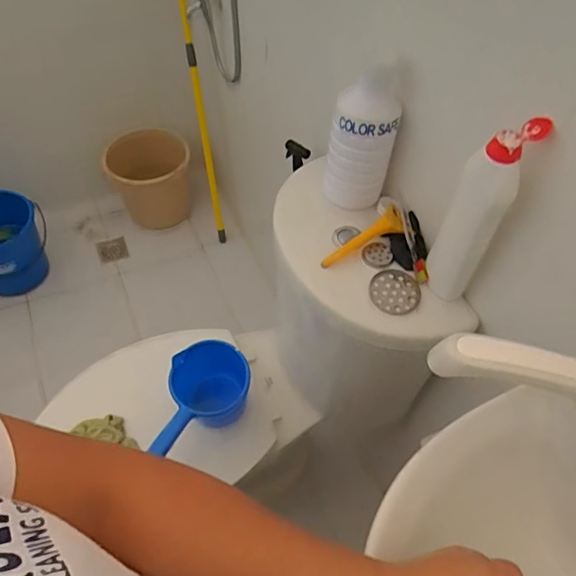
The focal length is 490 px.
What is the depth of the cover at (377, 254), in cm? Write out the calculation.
Opposite edges: (361, 254), (392, 254)
True span ≈ 4.7 cm
Apparent span = 392 - 361 = 31 px
Depth = focal length * true span / apparent span = 490 * 4.7 / 31 = 74.3 cm
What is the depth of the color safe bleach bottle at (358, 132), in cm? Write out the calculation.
Opposite edges: (379, 72), (344, 209)
True span ≈ 21.3 cm
Apparent span = sqrt((379 - 344)^2 + (209 - 72)^2) = 141 px
Depth = focal length * true span / apparent span = 490 * 21.3 / 141 = 74.0 cm
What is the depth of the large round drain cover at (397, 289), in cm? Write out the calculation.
Opposite edges: (368, 292), (421, 292)
True span ≈ 7.5 cm
Apparent span = 421 - 368 = 53 px
Depth = focal length * true span / apparent span = 490 * 7.5 / 53 = 69.3 cm
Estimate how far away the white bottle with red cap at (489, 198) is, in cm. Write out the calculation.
Opposite edges: (536, 116), (437, 296)
True span ≈ 24.8 cm
Apparent span = sqrt((536 - 437)^2 + (296 - 116)^2) = 205 px
Depth = focal length * true span / apparent span = 490 * 24.8 / 205 = 59.3 cm
